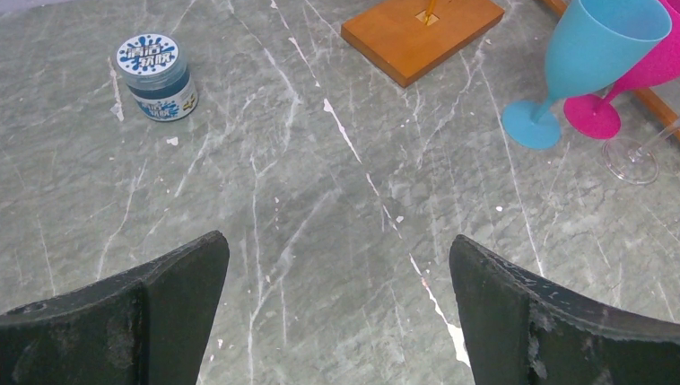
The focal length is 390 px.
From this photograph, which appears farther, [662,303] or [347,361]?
[662,303]

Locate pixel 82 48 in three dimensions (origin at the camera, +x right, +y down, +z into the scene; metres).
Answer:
(-0.317, -0.178, 0.483)

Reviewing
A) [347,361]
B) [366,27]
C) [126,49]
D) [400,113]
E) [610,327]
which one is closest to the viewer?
[610,327]

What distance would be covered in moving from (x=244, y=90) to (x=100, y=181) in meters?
0.185

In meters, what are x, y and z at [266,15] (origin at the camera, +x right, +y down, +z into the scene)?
(-0.100, -0.242, 0.532)

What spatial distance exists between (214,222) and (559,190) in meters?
0.378

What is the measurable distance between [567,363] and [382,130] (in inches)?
15.79

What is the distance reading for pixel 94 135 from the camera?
0.425m

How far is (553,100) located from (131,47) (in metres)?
0.449

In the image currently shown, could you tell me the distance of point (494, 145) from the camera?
1.490ft

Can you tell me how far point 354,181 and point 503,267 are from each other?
319 millimetres

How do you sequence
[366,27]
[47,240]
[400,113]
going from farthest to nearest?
[366,27] > [400,113] > [47,240]

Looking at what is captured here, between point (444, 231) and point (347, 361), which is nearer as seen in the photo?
point (347, 361)

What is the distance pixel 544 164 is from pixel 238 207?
1.155 ft

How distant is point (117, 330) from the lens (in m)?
0.082

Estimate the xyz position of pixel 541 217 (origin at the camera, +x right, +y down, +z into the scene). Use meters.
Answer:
(0.220, 0.027, 0.413)

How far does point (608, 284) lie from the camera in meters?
0.382

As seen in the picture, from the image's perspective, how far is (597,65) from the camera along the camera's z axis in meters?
0.340

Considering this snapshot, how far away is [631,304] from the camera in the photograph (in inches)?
14.70

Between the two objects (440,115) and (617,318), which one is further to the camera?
(440,115)

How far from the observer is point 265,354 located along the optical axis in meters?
0.334

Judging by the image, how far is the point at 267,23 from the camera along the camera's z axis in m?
0.526

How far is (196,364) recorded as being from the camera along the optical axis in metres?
0.122
